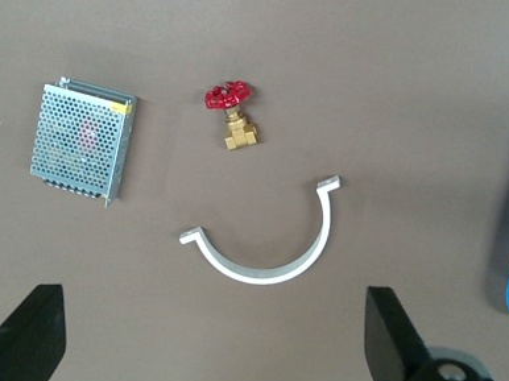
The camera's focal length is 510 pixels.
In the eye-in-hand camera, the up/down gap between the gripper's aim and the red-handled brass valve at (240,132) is 1.4 centimetres up.
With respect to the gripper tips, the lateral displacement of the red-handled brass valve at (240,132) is 0.3 centimetres right.
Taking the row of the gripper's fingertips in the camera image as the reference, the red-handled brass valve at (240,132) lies above it.
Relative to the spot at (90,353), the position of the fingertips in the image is higher.
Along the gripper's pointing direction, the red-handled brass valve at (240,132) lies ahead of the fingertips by 41.1 centimetres.
